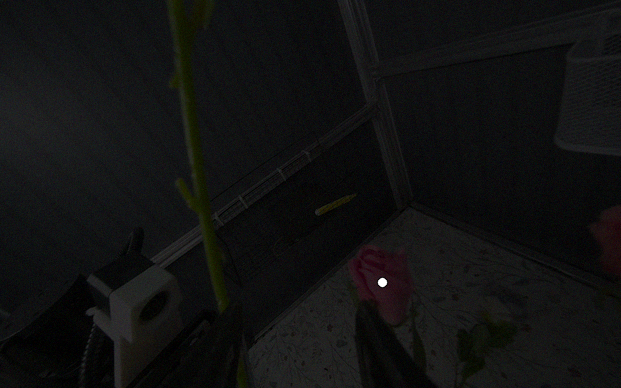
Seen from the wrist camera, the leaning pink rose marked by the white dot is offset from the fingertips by seven centimetres right.
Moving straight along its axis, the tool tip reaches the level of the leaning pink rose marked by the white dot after six centimetres.
